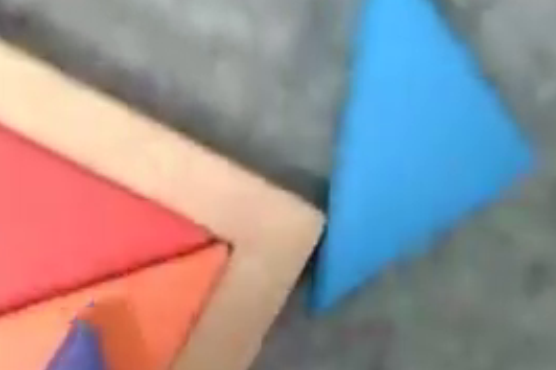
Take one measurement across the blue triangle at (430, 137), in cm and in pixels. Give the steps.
Actual span ~ 2.5 cm
Edges: (338, 123), (530, 153)
Apparent span = sqrt((530 - 338)**2 + (153 - 123)**2) = 194 px
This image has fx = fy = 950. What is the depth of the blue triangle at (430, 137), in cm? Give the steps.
Depth = focal length * actual span / apparent span = 950 * 2.5 / 194 = 12.2 cm
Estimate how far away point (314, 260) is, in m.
0.13
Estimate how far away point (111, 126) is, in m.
0.12
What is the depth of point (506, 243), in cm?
13.3
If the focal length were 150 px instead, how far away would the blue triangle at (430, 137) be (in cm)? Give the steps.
Depth = focal length * actual span / apparent span = 150 * 2.5 / 194 = 1.9 cm
